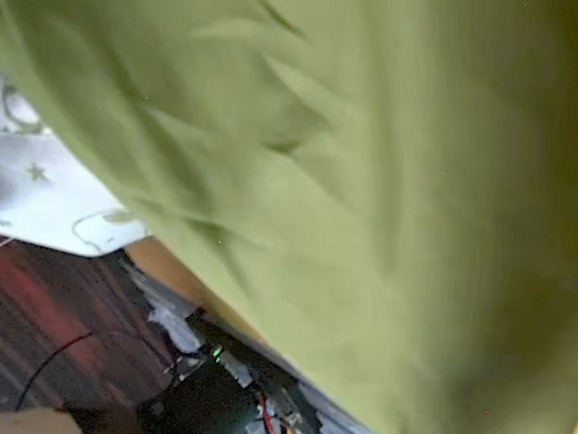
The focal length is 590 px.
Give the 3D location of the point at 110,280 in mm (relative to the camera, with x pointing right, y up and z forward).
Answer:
(-196, -71, 839)

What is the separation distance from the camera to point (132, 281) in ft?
2.787

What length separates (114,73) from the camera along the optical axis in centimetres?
12.2

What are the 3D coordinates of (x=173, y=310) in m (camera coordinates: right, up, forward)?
(-0.116, -0.098, 0.755)

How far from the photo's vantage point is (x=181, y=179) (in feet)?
0.386

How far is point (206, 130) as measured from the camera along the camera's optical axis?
110 mm

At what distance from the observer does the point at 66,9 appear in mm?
124

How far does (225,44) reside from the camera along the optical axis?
0.098 metres

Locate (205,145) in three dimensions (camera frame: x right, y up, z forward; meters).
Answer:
(-0.012, 0.012, 0.112)

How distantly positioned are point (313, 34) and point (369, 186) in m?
0.020

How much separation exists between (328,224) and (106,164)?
5.3cm

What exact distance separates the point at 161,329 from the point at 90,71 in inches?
30.49

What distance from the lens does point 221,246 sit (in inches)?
4.60

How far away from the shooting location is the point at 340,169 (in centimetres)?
8.5

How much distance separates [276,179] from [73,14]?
50mm

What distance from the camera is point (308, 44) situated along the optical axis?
8.2 centimetres
